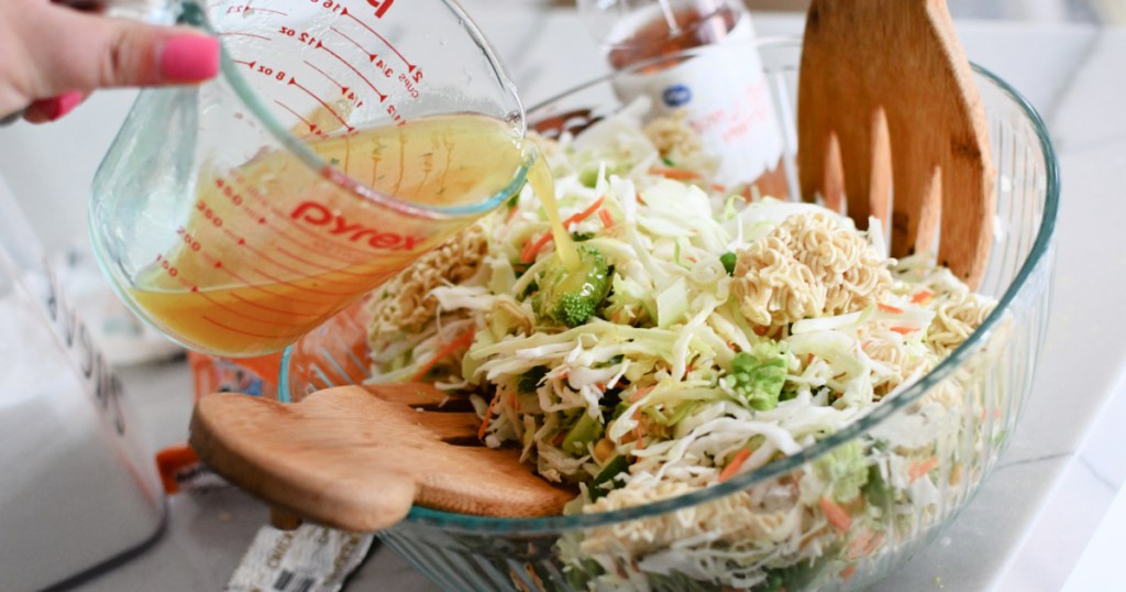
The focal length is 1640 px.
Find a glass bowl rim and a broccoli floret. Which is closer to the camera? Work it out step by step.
Glass bowl rim: at (827, 442), depth ≈ 50.7 cm
Broccoli floret: at (574, 288), depth ≈ 61.4 cm
Depths: 50.7 < 61.4
Closer: glass bowl rim
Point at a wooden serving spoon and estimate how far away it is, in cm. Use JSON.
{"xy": [366, 455], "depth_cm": 54.0}
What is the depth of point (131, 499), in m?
0.70
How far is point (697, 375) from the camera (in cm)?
58.4
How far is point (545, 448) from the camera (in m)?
0.60
